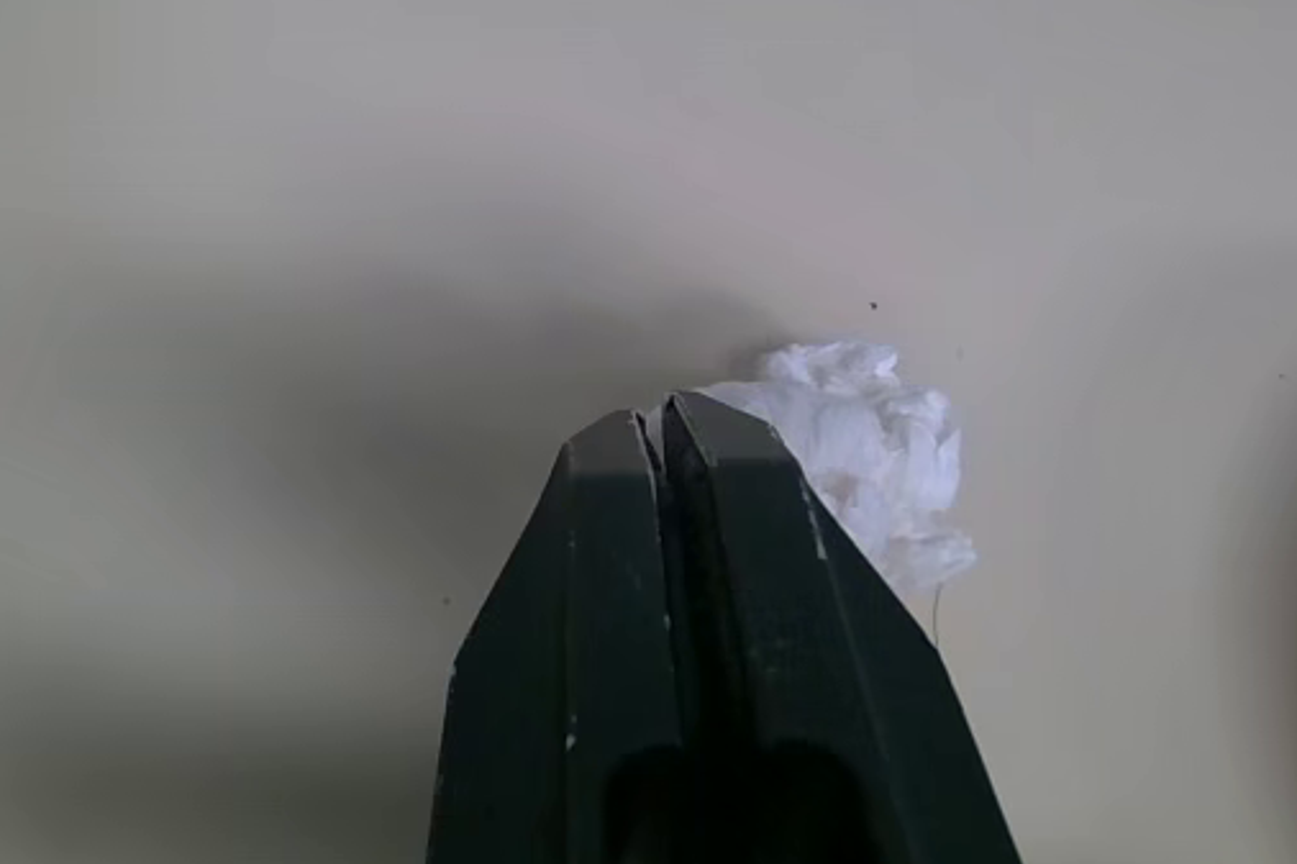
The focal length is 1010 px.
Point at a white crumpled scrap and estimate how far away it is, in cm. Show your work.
Location: (870, 457)
Edge pixels: (779, 347), (978, 554)
Apparent size = √((978 - 779)² + (554 - 347)²) = 287 px
True size ≈ 3.4 cm
Distance = focal length · true size / apparent size = 1010 · 3.4 / 287 = 12.0 cm
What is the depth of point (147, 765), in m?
0.088
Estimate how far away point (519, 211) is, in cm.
14.1
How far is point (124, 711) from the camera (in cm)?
9.2
